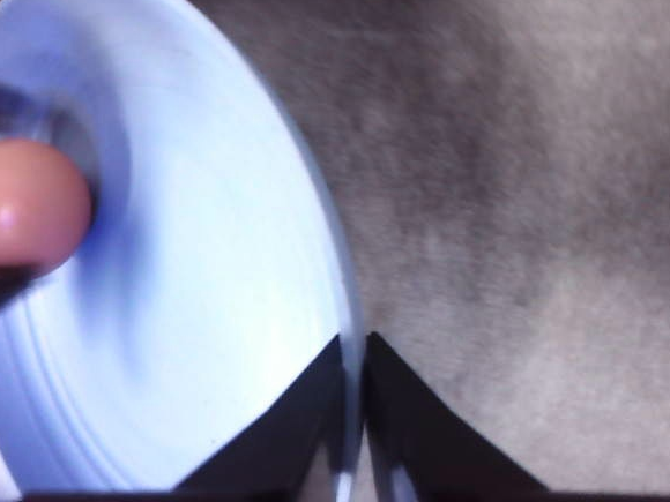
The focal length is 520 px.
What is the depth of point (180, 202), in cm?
16.7
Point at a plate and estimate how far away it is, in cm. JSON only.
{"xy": [205, 287], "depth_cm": 16.7}
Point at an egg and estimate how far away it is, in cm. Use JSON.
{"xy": [34, 196], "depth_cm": 17.2}
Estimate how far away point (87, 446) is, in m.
0.197
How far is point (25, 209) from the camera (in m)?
0.170
